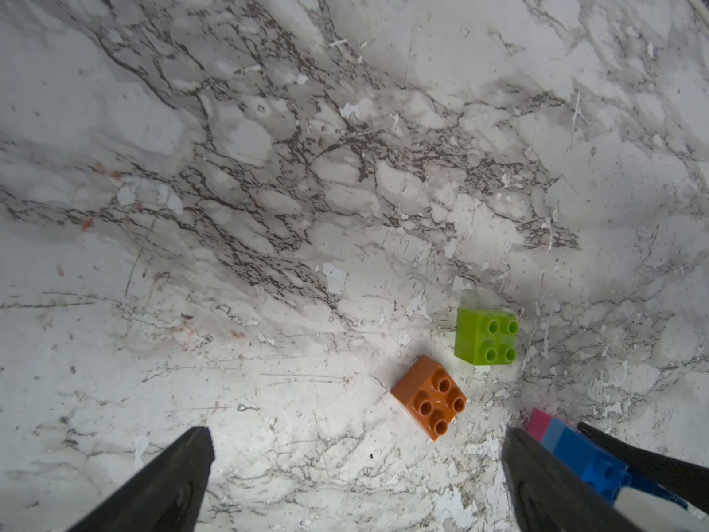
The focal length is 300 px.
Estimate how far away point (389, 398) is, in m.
0.189
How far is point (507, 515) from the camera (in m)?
0.227
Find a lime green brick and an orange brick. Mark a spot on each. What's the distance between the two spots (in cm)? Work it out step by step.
Lime green brick: at (488, 329), depth ≈ 18.4 cm
Orange brick: at (426, 390), depth ≈ 17.6 cm
Difference across the image ≈ 5.1 cm
Depth difference = 18.4 - 17.6 = 0.8 cm
Distance = √(difference across the image² + depth difference²) = √(5.1² + 0.8²) = 5.2 cm
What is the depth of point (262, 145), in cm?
15.6
